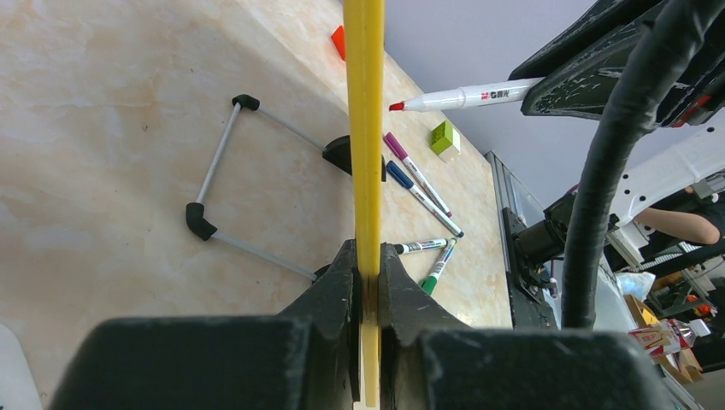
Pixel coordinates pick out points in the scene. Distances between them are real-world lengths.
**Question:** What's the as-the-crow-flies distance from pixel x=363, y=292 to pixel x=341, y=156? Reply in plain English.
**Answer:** The segment joining pixel x=363, y=292 and pixel x=341, y=156 has a length of 11.1 inches.

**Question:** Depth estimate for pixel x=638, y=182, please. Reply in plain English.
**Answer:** Seen from the camera, pixel x=638, y=182 lies at a depth of 19.5 inches.

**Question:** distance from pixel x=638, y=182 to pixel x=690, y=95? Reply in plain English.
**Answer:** A string stretched from pixel x=638, y=182 to pixel x=690, y=95 would measure 14.8 inches.

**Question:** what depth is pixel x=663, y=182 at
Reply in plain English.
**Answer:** From the lens, pixel x=663, y=182 is about 18.7 inches away.

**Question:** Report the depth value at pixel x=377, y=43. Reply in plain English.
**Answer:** Looking through the camera, pixel x=377, y=43 is about 2.6 inches away.

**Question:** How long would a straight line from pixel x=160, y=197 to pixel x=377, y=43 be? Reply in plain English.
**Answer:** distance from pixel x=160, y=197 to pixel x=377, y=43 is roughly 8.4 inches

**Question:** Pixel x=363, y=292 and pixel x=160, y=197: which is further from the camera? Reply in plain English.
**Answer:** As for pixel x=363, y=292 and pixel x=160, y=197, the farther away is pixel x=160, y=197.

